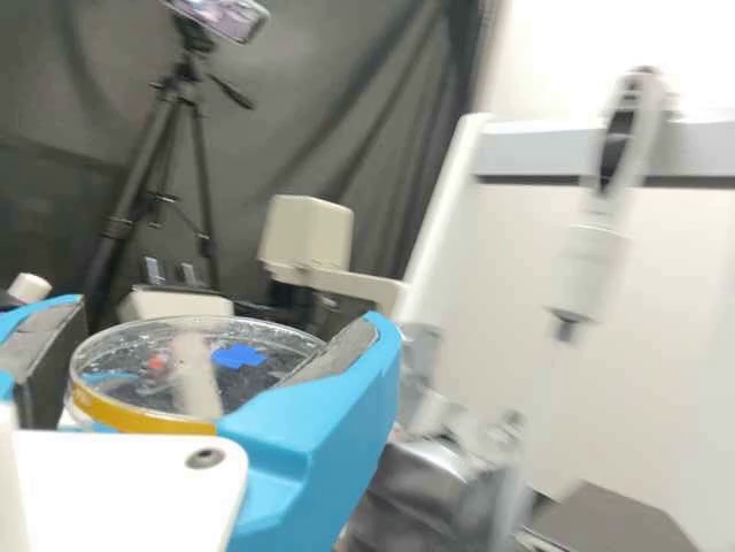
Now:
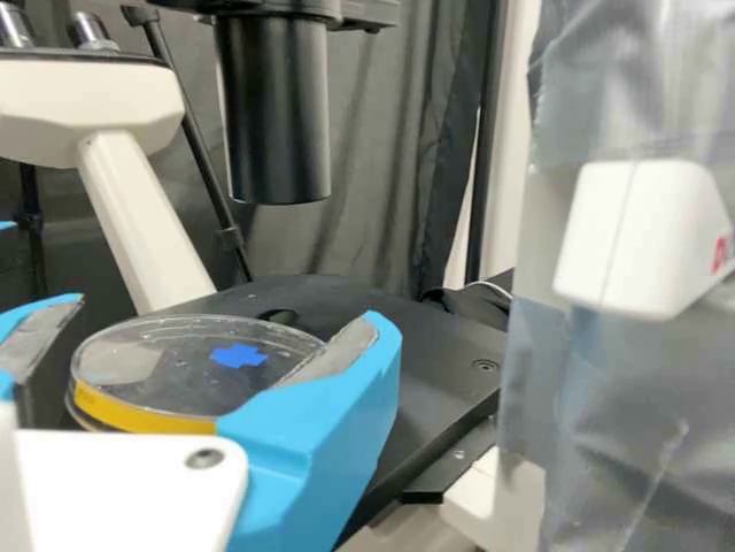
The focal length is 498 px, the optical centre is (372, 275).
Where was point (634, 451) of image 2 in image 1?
[375, 489]
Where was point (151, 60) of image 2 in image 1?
[220, 294]
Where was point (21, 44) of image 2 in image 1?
[158, 281]
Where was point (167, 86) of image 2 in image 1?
[225, 309]
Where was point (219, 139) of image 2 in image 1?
hidden
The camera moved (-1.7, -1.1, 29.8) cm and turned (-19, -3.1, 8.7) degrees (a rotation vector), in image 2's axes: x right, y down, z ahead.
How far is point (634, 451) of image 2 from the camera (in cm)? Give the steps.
In image 1: (375, 489)
Lens distortion: small
With the camera's turn undone = (375, 489) rotated by (19, 3.1, -8.7) degrees = (419, 308)
Parallax in x = 419 - 634 = -215 px
Pixels from centre = 419 - 372 = 47 px
Depth = (focal length × move right - pixels from centre × move ahead) / parallax = (498 × (-1.7) - 47 × 29.8) / (-215) = (-846.6 - 1400.6) / (-215) = -2247.2 / (-215) = 10.5 cm
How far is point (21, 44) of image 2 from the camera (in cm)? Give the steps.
In image 1: (158, 281)
Lens distortion: small
With the camera's turn undone = (158, 281) rotated by (19, 3.1, -8.7) degrees = (172, 145)
Parallax in x = 172 - 21 = 151 px
Pixels from centre = 172 - 372 = -200 px
Depth = (focal length × move right - pixels from centre × move ahead) / parallax = (498 × (-1.7) - (-200) × 29.8) / 151 = (-846.6 - (-5960)) / 151 = 5113.4 / 151 = 33.9 cm
